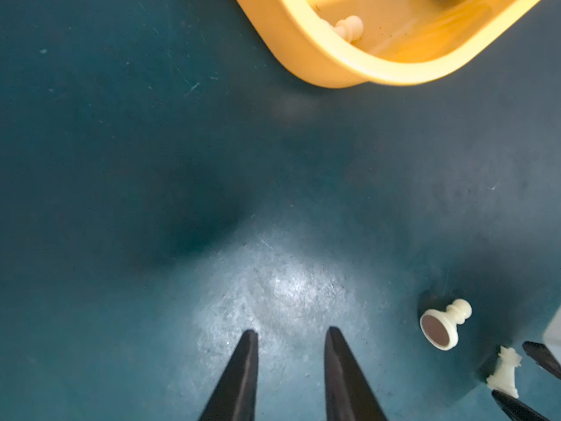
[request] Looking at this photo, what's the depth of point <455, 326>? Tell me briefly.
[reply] It's roughly 7 inches from the lens.
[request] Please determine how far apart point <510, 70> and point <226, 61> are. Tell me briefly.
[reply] The distance is about 7 inches.
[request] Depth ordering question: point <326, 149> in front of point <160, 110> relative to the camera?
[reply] No.
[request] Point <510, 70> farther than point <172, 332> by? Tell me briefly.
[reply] Around 1 inch, I think.
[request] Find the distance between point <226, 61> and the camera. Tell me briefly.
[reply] Around 5 inches.
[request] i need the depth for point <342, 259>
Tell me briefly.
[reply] Close to 6 inches.
